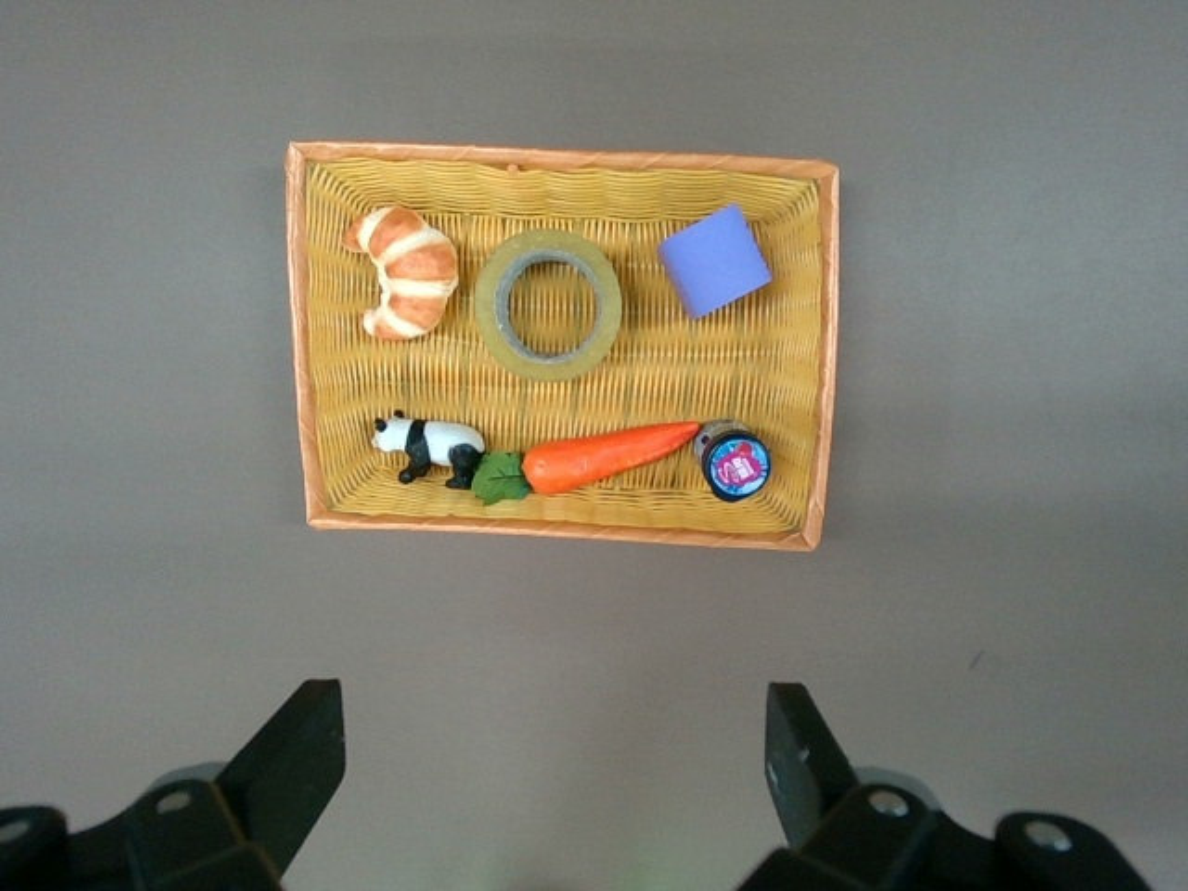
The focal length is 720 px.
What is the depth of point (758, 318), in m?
0.57
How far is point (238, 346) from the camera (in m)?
0.59
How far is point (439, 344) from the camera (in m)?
0.59
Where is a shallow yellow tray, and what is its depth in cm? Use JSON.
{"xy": [752, 362], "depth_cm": 58.1}
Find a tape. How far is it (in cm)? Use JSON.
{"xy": [539, 245], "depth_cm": 53.4}
